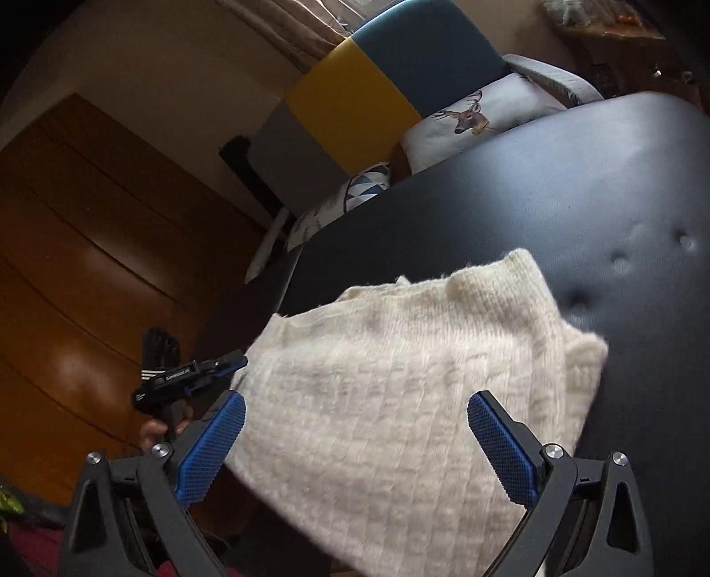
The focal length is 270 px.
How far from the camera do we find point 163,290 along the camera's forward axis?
44.58 inches

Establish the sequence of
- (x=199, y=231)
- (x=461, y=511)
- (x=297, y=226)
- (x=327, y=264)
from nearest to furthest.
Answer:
1. (x=461, y=511)
2. (x=327, y=264)
3. (x=297, y=226)
4. (x=199, y=231)

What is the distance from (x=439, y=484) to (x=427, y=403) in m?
0.07

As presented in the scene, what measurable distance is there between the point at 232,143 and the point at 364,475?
1.48 m

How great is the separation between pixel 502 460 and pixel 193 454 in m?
0.11

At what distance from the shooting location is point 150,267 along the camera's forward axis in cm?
109.5

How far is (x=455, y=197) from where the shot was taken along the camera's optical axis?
0.34 m

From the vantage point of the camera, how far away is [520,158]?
10.81 inches

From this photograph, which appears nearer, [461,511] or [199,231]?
[461,511]

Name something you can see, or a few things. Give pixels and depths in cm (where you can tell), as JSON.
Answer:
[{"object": "sweater", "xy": [400, 377], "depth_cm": 25.4}, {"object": "tabletop", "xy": [577, 200]}]

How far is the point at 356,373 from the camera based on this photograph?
291mm

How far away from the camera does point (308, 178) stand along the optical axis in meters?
1.06

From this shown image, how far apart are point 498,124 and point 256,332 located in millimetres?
792

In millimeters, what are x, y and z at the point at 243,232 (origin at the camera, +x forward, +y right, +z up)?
(1561, -689, 493)

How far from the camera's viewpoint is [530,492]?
0.186 feet

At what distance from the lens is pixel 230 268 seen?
57.25 inches

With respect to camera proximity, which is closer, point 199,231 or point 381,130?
point 381,130

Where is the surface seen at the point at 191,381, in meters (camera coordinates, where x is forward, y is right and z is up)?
(0.335, -0.233, -0.101)
